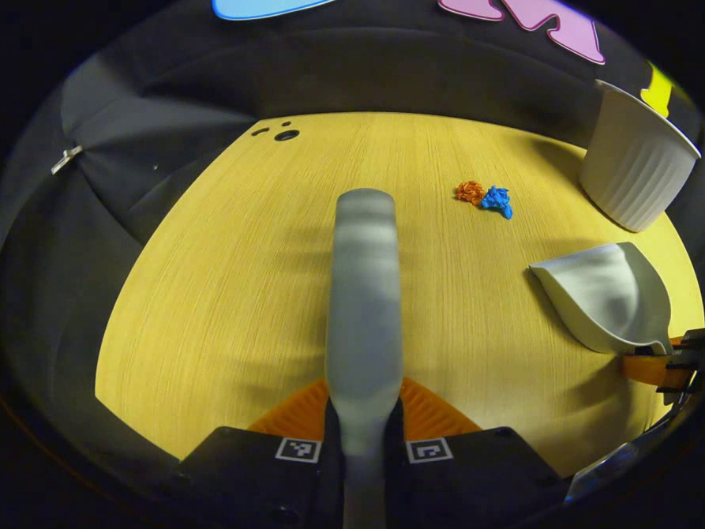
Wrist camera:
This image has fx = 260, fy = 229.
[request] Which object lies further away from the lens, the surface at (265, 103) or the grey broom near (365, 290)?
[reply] The surface at (265, 103)
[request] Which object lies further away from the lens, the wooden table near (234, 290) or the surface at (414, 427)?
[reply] The wooden table near (234, 290)
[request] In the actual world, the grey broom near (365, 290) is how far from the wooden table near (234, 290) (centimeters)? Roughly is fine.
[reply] ~19 centimeters
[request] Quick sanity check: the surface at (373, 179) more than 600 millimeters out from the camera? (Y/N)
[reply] N
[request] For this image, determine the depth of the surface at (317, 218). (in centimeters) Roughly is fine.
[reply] ~30 centimeters
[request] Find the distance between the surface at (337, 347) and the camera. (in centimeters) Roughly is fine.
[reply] ~11 centimeters
